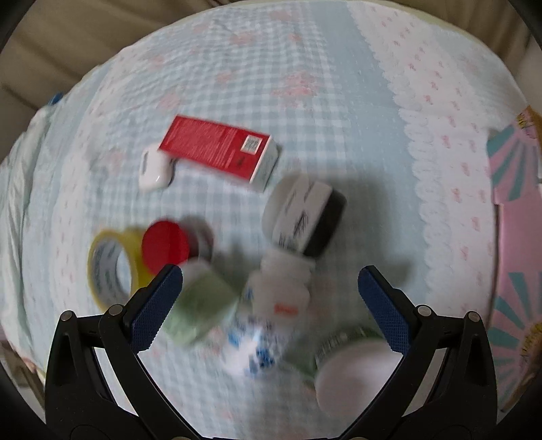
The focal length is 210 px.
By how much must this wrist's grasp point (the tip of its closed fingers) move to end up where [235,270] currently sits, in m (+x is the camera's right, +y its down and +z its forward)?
(-0.032, 0.020, 0.049)

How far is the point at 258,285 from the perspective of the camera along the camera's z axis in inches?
5.37

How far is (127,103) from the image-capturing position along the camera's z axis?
260 millimetres

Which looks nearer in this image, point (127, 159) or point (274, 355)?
point (274, 355)

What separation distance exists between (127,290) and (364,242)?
26.0 cm

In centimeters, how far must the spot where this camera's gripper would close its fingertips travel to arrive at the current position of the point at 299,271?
2.3

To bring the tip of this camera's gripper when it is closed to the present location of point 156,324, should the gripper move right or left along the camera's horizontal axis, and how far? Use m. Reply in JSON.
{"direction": "left", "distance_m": 0.051}

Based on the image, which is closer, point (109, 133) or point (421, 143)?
point (421, 143)

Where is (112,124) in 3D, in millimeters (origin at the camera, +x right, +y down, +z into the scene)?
(-266, -142, 255)

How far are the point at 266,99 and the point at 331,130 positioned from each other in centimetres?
8.0

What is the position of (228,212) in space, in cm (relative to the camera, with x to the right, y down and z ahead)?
(-3.9, 0.3, 19.2)

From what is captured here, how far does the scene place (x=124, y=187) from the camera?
0.721 feet

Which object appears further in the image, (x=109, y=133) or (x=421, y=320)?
(x=109, y=133)

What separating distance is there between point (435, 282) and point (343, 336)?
0.339ft

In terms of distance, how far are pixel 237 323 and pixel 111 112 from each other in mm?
393

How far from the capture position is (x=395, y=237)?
161mm

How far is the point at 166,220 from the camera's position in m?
0.158

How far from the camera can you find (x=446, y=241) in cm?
14.9

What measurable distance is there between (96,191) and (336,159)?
0.322m

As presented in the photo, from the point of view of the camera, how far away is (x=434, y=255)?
14.9cm

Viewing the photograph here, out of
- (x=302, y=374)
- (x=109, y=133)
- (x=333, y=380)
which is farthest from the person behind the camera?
(x=109, y=133)

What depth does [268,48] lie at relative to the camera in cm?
23.0

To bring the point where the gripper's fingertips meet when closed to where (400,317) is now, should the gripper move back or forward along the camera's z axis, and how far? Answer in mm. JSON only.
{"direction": "back", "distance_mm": 67}

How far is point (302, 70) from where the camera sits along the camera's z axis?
0.211 meters

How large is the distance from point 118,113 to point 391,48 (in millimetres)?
452

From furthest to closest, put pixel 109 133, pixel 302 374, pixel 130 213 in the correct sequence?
1. pixel 109 133
2. pixel 130 213
3. pixel 302 374

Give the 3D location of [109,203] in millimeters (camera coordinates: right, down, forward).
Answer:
(-216, -8, 220)
